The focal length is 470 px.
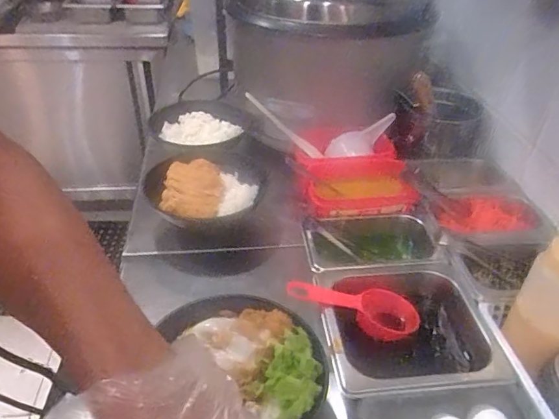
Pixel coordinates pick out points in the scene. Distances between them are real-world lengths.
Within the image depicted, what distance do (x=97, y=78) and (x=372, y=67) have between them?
1.076m

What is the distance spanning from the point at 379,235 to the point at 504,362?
0.246m

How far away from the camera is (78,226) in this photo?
1.000 ft

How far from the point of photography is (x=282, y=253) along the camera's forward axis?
690 mm

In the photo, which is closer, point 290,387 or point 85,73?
point 290,387

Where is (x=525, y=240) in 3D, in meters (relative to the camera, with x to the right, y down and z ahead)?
(0.323, 0.041, 0.611)

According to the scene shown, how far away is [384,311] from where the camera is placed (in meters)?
0.559

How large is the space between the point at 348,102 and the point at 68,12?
1038 mm

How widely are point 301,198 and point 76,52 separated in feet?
3.736

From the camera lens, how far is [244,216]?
0.645 m

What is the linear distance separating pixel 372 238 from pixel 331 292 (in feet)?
0.560

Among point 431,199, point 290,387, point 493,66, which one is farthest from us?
point 493,66

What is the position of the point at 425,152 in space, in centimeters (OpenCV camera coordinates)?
(25.0, -9.7, 79.5)

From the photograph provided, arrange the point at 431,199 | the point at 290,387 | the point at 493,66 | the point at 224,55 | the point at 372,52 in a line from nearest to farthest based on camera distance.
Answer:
the point at 290,387
the point at 431,199
the point at 372,52
the point at 493,66
the point at 224,55

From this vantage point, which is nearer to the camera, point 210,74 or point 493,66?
point 493,66

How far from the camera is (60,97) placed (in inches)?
63.98

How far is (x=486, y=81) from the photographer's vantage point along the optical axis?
100.1 centimetres

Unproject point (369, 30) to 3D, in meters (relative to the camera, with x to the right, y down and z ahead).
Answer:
(0.140, -0.280, 0.728)

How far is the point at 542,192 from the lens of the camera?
2.383 ft

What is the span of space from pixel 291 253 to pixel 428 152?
1.004 ft

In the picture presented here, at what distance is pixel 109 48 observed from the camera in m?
1.508

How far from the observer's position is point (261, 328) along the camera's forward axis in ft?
1.608
